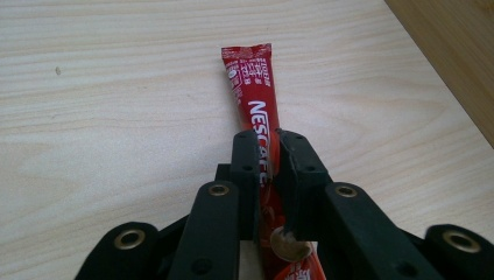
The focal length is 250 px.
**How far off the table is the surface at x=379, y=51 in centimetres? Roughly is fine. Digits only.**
0

